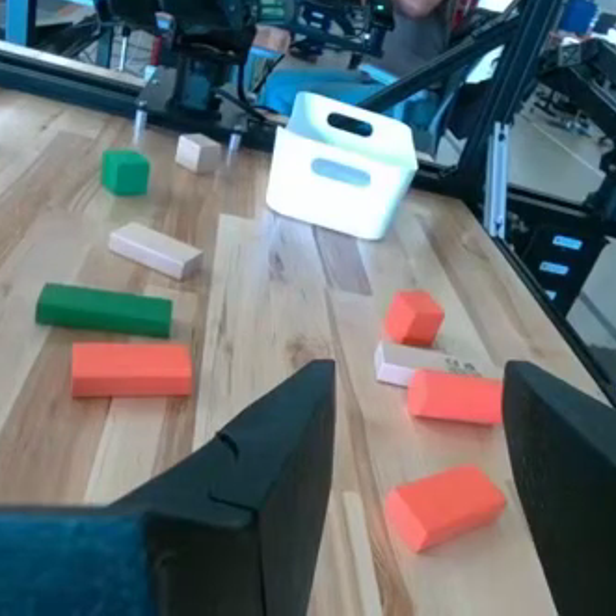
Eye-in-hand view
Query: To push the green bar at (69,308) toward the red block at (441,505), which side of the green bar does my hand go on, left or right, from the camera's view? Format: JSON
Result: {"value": "left"}
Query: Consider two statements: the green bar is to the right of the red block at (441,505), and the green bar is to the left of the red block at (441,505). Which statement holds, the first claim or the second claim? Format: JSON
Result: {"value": "the second claim"}
